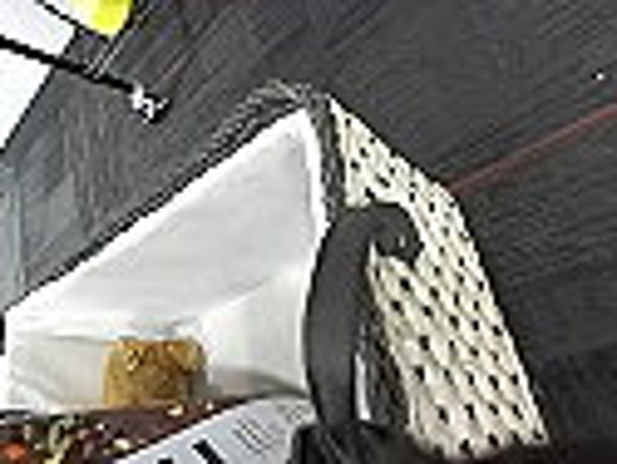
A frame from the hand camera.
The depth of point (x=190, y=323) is 53.9 cm.
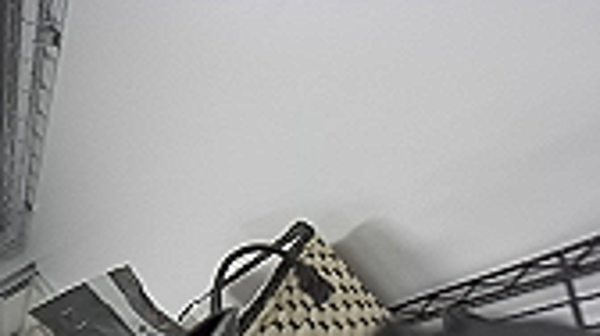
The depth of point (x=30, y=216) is 115.0 cm.
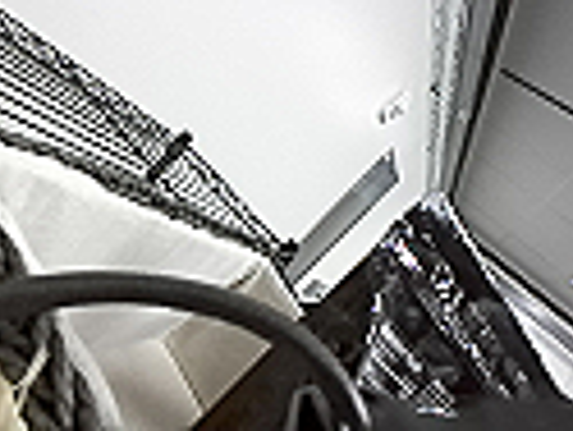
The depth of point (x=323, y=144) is 134.1 cm.
